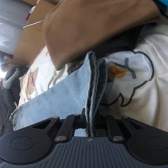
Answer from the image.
Is the spot at pixel (x=124, y=36) nearer to the point the photo was taken from than the spot at pixel (x=108, y=126)? Answer: no
Quick one: the spot at pixel (x=120, y=60) nearer the lens than the spot at pixel (x=45, y=164)? Answer: no
So how far away from us is the brown garment @ (x=98, y=26) in this picture, in centimeters? Digits only. Answer: 16.8
Please report the distance between the lens and the spot at pixel (x=85, y=28). Give it in centimeters. Digits only. Answer: 18.4
